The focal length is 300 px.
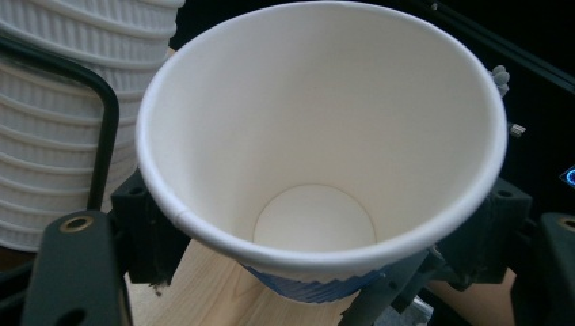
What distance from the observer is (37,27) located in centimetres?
10.7

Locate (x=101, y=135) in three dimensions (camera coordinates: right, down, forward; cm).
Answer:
(-8.5, -1.3, 13.3)

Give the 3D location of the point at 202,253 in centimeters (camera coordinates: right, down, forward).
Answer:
(-6.7, 7.1, 23.1)

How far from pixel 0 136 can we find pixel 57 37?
56 mm

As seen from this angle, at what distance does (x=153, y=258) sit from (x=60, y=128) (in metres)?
0.09

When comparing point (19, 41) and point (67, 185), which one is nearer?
point (19, 41)

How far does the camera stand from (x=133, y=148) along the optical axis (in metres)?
0.17

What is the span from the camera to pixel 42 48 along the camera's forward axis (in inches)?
4.33

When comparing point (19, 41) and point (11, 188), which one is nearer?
point (19, 41)

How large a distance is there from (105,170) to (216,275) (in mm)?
117

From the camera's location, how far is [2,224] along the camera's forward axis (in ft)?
0.49

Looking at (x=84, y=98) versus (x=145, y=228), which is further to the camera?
(x=84, y=98)

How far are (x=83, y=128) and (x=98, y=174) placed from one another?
0.077 ft

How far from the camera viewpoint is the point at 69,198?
15.2 centimetres

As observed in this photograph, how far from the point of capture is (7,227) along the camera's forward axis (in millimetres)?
152

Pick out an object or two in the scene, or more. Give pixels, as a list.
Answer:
- held cup (323,143)

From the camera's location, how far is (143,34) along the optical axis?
0.411 feet

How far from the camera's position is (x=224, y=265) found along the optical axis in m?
0.23
